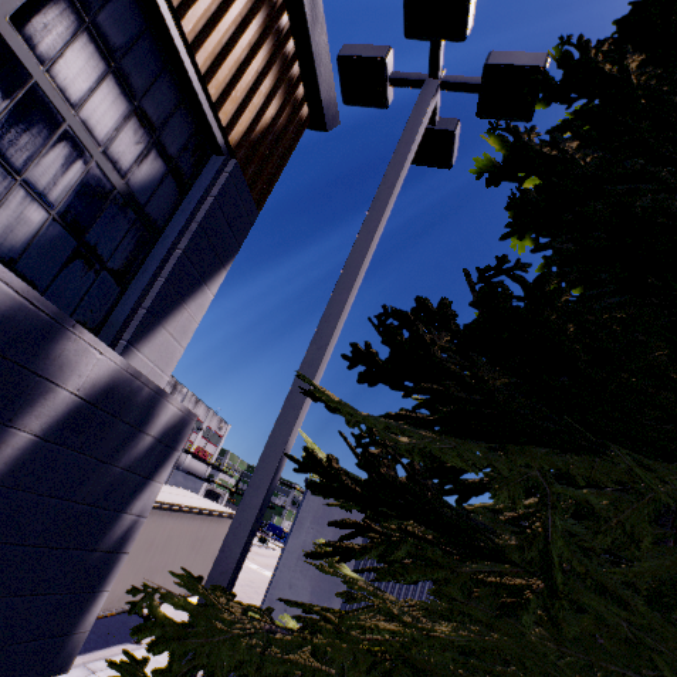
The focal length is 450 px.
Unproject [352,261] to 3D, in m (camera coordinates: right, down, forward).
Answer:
(0.13, -0.76, 4.57)

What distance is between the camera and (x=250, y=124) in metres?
2.94

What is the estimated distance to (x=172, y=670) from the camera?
2137mm

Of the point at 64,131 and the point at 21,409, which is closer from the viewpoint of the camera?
the point at 21,409

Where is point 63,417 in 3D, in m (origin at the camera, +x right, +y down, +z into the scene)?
(-1.17, 0.34, 1.84)

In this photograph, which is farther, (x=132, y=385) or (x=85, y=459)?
(x=132, y=385)

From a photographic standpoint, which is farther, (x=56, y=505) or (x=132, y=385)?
(x=132, y=385)

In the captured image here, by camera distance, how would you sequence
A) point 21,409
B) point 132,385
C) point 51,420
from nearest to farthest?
1. point 21,409
2. point 51,420
3. point 132,385

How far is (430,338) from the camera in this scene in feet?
8.16

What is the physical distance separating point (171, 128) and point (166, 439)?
5.78 feet

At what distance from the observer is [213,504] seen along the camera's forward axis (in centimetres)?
1645

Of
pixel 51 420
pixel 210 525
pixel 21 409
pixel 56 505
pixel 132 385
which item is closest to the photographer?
pixel 21 409

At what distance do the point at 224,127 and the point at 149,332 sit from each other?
131 cm

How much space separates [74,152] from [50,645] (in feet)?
7.70

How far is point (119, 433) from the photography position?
7.23 ft

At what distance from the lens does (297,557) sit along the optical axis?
19.0 ft

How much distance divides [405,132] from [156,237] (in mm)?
3715

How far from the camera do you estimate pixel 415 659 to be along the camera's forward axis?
2.25m

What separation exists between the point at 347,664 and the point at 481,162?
4138mm

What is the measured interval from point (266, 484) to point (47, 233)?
2496 mm

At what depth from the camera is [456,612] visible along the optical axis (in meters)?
2.03

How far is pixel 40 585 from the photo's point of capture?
6.40ft

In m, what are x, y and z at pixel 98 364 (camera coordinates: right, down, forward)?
(-1.07, 0.11, 1.95)
